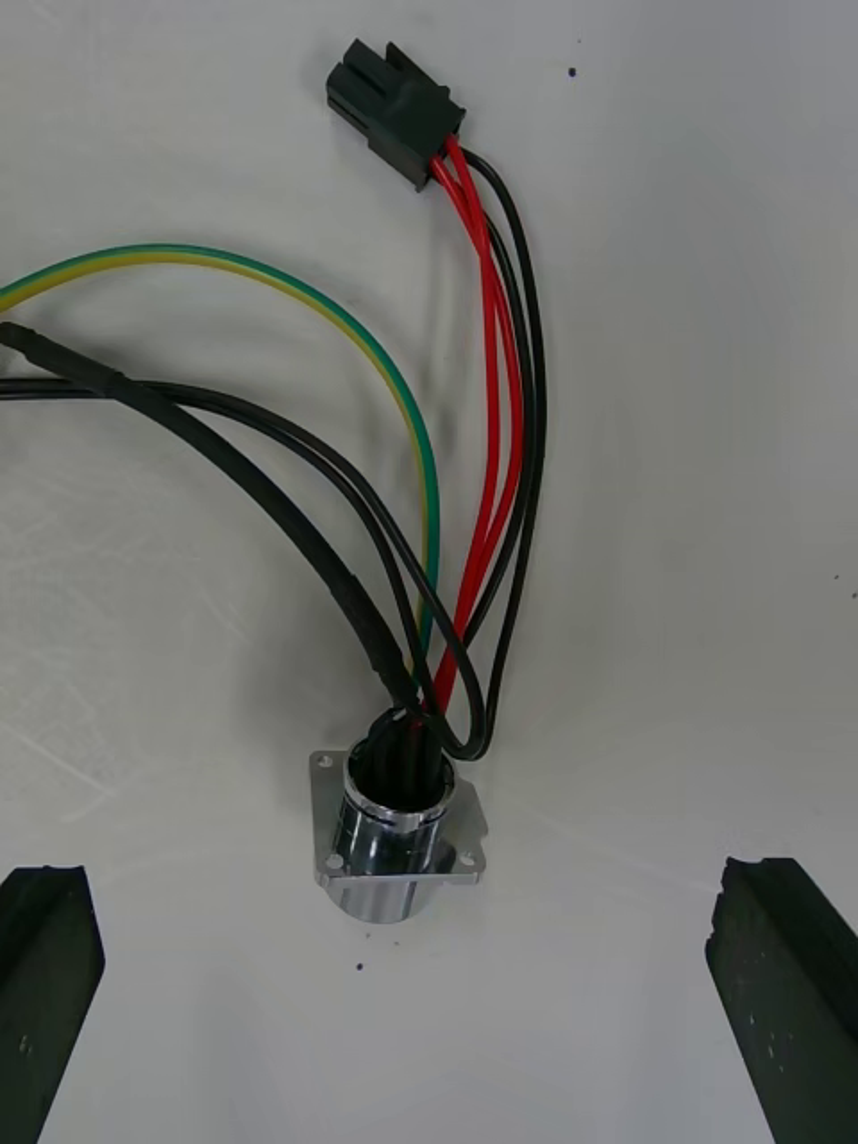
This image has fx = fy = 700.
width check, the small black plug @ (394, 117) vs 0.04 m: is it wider no
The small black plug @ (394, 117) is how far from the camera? around 0.129 m
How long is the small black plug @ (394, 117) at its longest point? around 0.024 m
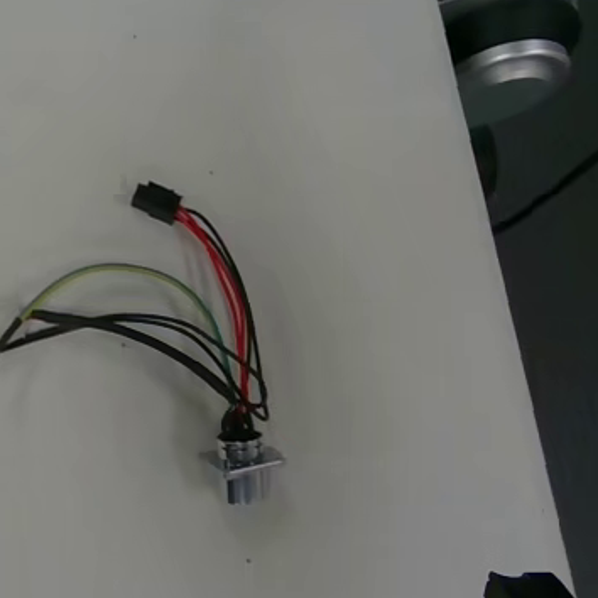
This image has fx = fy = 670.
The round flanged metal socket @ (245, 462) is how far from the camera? around 0.300 m
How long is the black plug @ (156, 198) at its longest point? around 0.025 m
